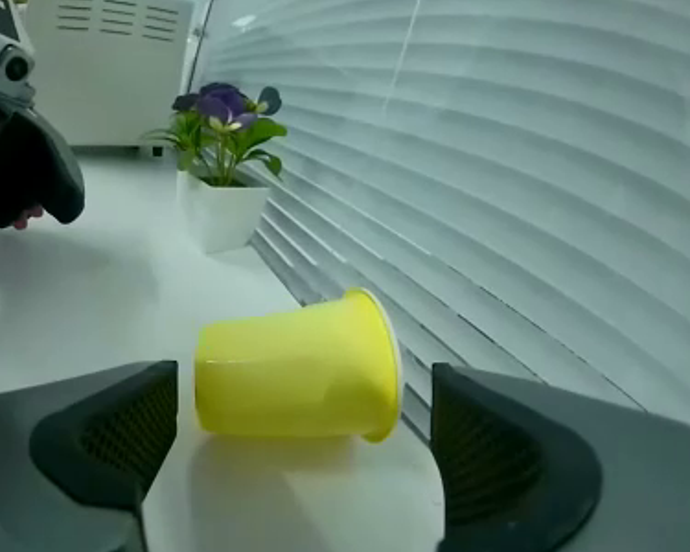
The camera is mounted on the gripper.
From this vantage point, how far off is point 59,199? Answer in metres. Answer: 0.113
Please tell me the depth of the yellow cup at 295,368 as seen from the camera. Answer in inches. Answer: 4.3
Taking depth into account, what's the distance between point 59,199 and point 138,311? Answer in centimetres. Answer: 9.0
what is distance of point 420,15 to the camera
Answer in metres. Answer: 0.145
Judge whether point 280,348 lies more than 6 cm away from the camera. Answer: yep
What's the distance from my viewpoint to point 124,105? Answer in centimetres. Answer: 28.5
